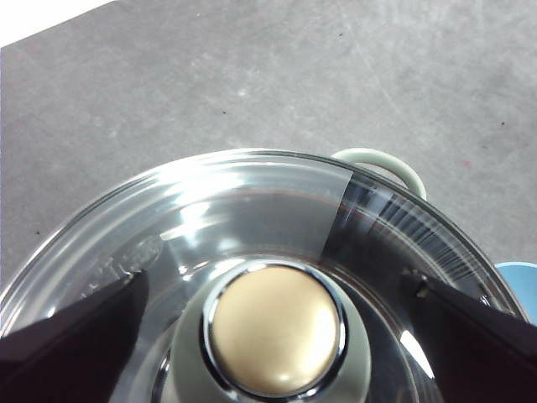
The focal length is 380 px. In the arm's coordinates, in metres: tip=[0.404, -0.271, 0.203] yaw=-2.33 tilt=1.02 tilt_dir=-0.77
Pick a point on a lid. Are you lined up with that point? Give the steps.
Lid: at (195, 222)
Where the gripper would land if it went straight down: (274, 279)
Offset right in the picture: about -0.045 m
Offset up in the picture: about 0.065 m
Picture right, in the arm's axes = (cos(yaw), sin(yaw)) = (cos(-2.33), sin(-2.33)) = (-0.688, -0.725)
Picture up, in the arm's axes = (-sin(yaw), cos(yaw)) = (0.725, -0.688)
Move = offset right * picture right + offset up * picture up = -0.045 * (-0.688, -0.725) + 0.065 * (0.725, -0.688) = (0.078, -0.012) m
Target = tip + move = (0.404, -0.271) + (0.078, -0.012) = (0.482, -0.283) m
Length of the move = sqrt(0.078^2 + (-0.012)^2) = 0.079 m
Lined up (within 0.02 m)? 0.079 >= 0.02, so no
